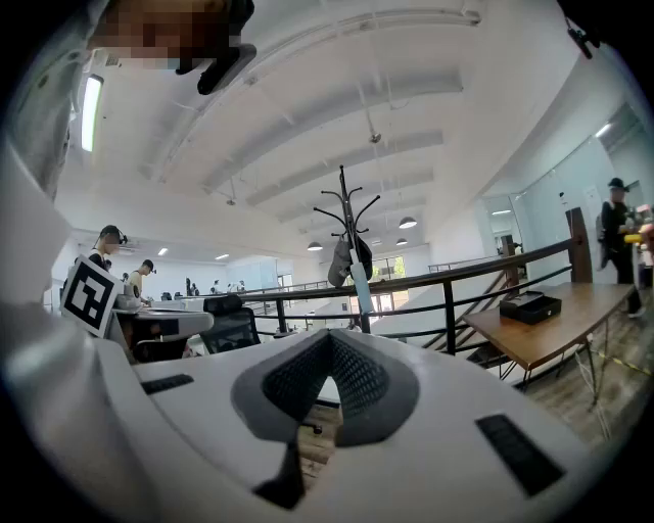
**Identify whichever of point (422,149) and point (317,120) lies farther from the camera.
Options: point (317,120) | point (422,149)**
point (422,149)

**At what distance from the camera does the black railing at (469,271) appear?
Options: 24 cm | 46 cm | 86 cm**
86 cm

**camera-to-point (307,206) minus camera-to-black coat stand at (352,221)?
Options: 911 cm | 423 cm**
423 cm

